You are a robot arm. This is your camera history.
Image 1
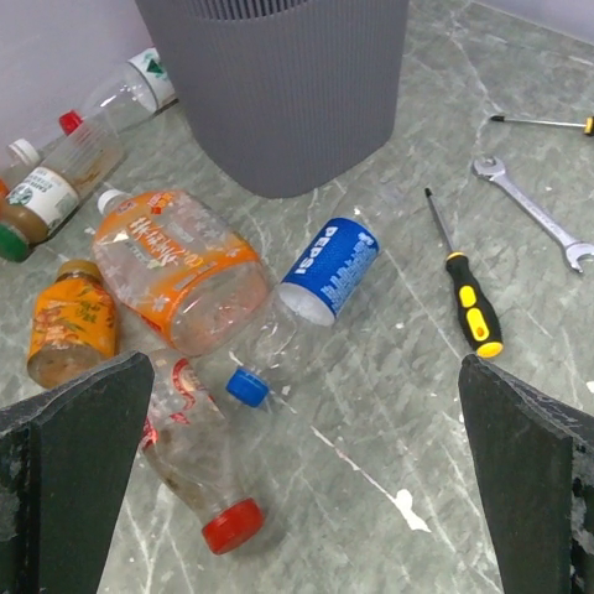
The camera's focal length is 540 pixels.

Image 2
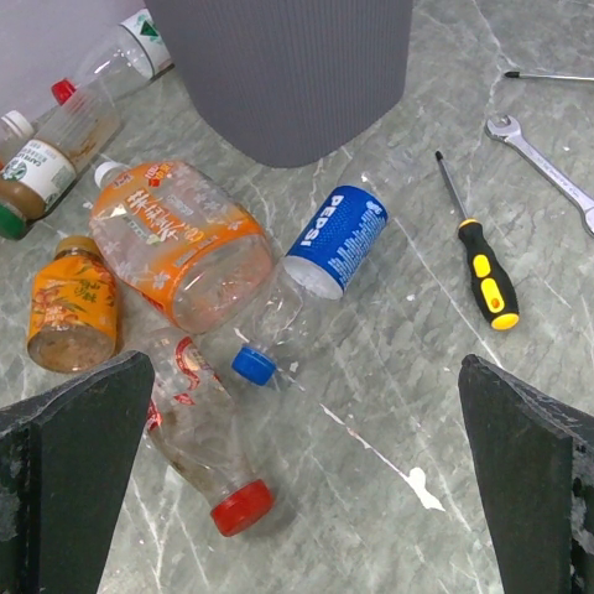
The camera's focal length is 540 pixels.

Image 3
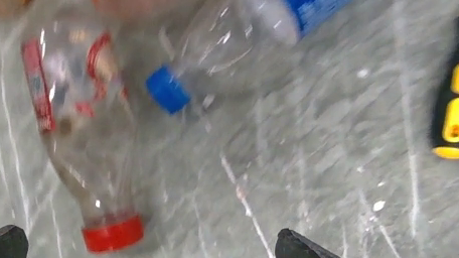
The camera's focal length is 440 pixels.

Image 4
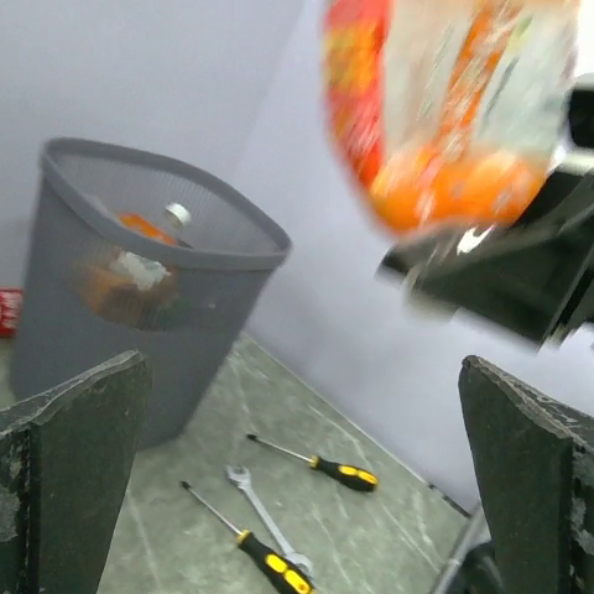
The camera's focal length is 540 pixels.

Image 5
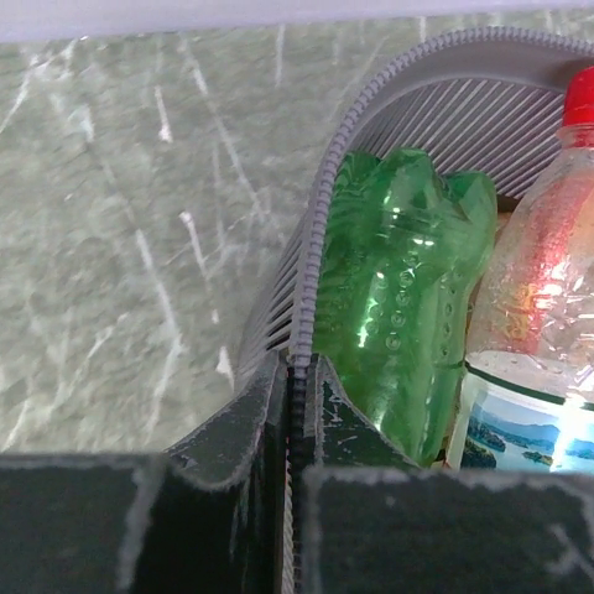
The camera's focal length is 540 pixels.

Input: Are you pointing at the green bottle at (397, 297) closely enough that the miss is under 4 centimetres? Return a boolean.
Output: True
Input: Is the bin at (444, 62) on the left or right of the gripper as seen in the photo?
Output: Easy: right.
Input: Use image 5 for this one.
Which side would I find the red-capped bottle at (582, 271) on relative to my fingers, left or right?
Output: It's right for the red-capped bottle at (582, 271).
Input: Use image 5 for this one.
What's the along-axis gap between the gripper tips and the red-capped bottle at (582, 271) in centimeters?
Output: 3.1 centimetres.
